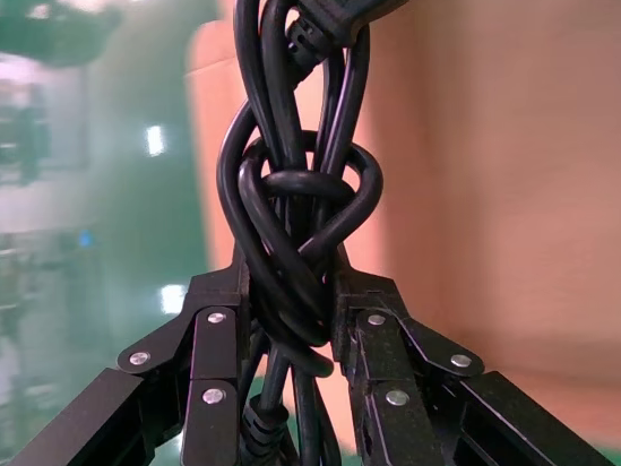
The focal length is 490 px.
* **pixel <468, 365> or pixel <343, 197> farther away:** pixel <343, 197>
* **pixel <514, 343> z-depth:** 276 mm
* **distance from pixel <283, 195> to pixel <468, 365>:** 65 mm
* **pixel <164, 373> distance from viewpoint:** 104 mm
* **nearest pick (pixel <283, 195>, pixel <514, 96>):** pixel <283, 195>
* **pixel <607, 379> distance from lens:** 250 mm
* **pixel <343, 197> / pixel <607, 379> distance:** 191 mm
